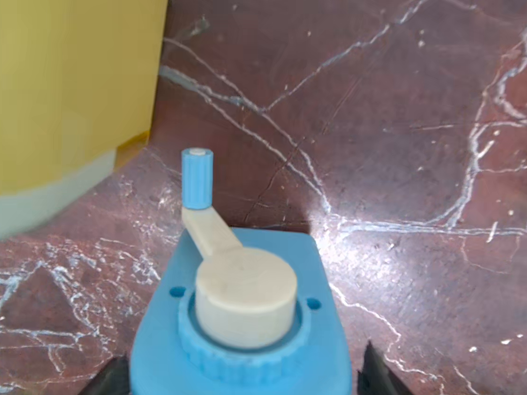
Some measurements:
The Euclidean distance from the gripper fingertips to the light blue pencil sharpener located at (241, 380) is 29 mm.
